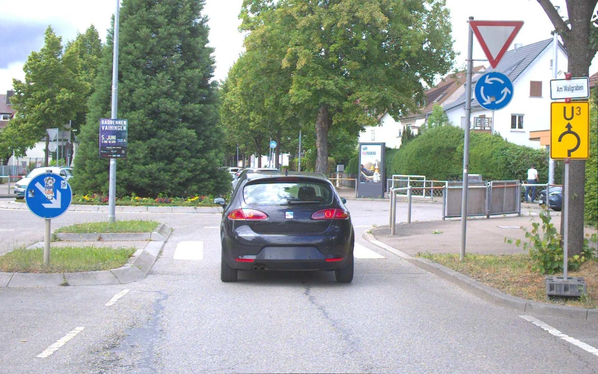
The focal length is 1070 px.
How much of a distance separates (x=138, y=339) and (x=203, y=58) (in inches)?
1144

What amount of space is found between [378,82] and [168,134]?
78.4 ft

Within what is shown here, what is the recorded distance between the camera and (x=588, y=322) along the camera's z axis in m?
10.5

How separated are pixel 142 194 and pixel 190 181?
2.84 metres

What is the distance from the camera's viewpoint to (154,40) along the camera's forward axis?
37235 mm

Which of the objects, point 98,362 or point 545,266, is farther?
point 545,266

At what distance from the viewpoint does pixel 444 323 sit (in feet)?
34.3

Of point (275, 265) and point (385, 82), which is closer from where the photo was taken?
point (275, 265)

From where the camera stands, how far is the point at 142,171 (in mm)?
35919

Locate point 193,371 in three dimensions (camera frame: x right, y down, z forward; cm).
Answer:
(-77, 139, 793)

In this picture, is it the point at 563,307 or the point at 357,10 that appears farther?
the point at 357,10

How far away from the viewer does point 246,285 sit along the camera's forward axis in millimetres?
13415

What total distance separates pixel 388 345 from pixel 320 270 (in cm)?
376

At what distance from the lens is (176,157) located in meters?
36.9

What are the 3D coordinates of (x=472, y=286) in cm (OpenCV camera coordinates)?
(219, 128, 1335)

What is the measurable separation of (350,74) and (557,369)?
4977 centimetres

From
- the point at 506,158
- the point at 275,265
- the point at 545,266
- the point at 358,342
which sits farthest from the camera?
the point at 506,158

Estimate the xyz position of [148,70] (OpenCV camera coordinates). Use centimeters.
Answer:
(-513, -385, 3687)

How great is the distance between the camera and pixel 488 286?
12.8m

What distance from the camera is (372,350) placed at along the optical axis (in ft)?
29.3

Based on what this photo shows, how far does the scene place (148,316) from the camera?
10.7 metres

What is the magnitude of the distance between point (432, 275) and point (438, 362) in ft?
21.1

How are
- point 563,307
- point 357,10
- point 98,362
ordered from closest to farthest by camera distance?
point 98,362
point 563,307
point 357,10
